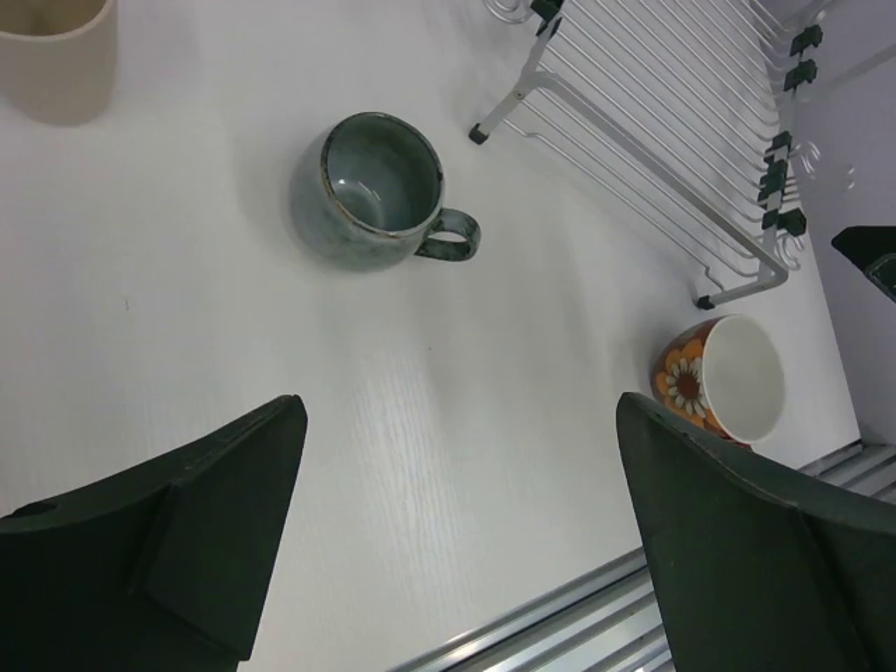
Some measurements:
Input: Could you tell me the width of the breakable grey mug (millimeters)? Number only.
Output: 97
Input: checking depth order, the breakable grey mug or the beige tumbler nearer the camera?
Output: beige tumbler
